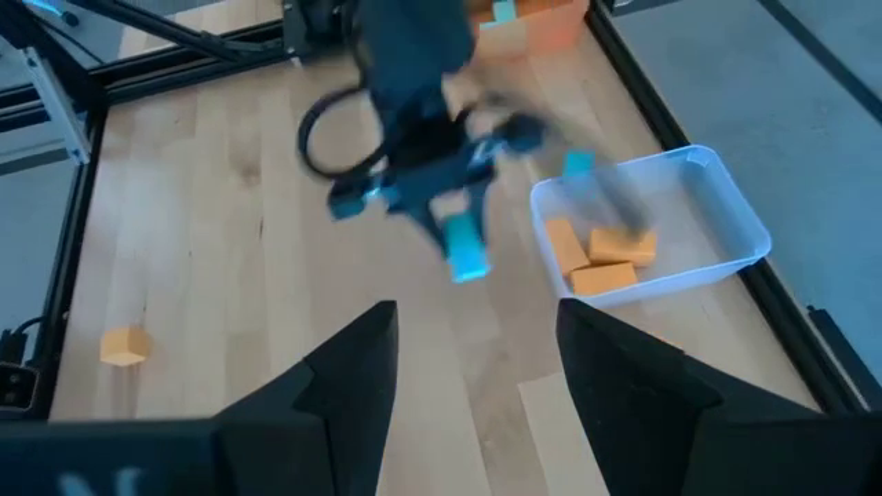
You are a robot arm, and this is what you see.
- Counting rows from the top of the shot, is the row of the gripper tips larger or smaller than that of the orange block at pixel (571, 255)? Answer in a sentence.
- The row number is larger for the gripper tips.
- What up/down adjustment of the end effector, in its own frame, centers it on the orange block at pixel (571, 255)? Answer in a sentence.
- Go 4.5 inches down.
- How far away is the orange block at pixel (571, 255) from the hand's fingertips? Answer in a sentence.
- I estimate 14.7 inches.
